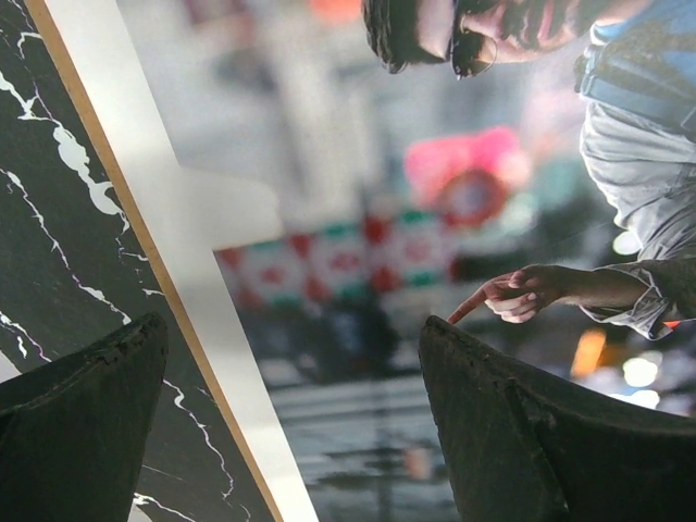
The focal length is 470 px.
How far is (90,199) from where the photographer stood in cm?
13.3

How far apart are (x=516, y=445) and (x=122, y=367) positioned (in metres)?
0.09

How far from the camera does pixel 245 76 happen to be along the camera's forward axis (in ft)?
0.37

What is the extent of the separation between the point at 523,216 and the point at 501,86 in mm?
36

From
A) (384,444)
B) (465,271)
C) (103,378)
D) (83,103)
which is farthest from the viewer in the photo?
(384,444)

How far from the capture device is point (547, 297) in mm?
144

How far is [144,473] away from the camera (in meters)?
0.21

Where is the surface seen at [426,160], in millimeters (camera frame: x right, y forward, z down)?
(20, 122, -26)

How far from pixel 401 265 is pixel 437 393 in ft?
0.12

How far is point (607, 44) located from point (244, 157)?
87 millimetres

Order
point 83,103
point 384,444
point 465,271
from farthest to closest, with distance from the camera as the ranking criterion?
point 384,444 → point 465,271 → point 83,103

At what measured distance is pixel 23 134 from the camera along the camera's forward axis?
12.2cm

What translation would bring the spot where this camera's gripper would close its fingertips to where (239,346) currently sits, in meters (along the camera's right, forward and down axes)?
(-0.020, 0.015, 0.011)

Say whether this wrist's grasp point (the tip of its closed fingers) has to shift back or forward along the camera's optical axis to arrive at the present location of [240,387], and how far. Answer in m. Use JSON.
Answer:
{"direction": "forward", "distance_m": 0.027}

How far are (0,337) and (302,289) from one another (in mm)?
123

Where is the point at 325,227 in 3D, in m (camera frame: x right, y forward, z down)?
(-0.007, 0.135, -0.009)

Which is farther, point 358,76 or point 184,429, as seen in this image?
point 184,429

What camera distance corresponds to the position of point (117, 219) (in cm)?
13.6

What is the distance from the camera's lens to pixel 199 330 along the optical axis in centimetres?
15.9

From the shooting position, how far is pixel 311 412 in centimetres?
18.1

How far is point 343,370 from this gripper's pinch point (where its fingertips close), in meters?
0.03

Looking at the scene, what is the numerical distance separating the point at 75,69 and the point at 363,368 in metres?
0.13

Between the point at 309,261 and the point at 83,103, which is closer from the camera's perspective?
the point at 83,103

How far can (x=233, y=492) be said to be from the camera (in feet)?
0.72

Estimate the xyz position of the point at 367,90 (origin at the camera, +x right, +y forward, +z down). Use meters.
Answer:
(0.004, 0.113, -0.041)

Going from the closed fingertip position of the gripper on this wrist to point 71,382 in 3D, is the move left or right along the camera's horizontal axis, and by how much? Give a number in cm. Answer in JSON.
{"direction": "left", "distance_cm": 3.4}

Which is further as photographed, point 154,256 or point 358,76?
point 154,256
